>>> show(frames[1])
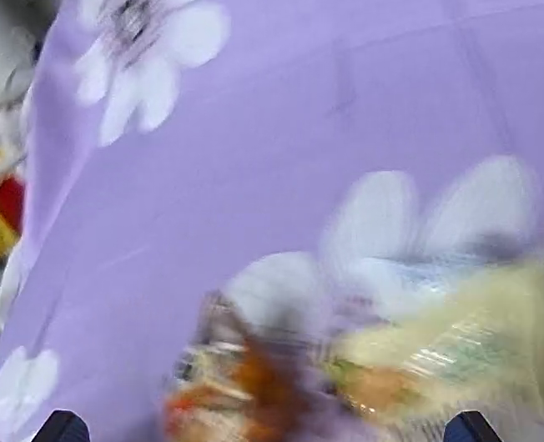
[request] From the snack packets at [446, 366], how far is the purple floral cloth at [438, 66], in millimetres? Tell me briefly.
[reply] It comes to 251 mm.
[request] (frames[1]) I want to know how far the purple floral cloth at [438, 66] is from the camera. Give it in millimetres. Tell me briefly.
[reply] 357 mm or so.
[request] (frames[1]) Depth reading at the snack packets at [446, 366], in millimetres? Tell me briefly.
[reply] Close to 182 mm.
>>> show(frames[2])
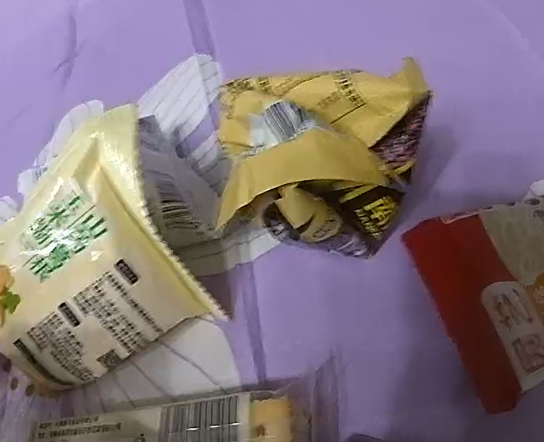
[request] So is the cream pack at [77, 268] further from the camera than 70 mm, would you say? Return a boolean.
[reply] true
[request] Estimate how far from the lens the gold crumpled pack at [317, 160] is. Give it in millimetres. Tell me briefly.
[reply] The depth is 109 mm.
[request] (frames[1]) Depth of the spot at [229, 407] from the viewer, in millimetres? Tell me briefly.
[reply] 223 mm from the camera.
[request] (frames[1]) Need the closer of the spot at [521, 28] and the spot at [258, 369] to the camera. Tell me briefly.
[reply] The spot at [258, 369] is closest.
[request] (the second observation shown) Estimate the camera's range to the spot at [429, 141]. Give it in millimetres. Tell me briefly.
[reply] Its depth is about 161 mm.
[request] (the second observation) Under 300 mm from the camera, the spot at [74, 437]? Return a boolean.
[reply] true
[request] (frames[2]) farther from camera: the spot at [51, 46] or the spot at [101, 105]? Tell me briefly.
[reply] The spot at [51, 46] sits farther back.
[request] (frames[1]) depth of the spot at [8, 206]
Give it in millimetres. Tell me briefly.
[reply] 850 mm or so.
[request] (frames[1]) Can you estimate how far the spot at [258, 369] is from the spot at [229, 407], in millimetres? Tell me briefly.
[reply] 28 mm or so.
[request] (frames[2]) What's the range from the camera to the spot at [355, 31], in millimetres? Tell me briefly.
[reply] The spot at [355, 31] sits about 212 mm away.
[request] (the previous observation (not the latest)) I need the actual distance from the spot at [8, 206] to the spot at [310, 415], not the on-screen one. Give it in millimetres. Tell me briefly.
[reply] approx 790 mm
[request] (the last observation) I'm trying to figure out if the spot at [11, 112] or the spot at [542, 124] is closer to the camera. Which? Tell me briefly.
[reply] The spot at [542, 124] is closest.
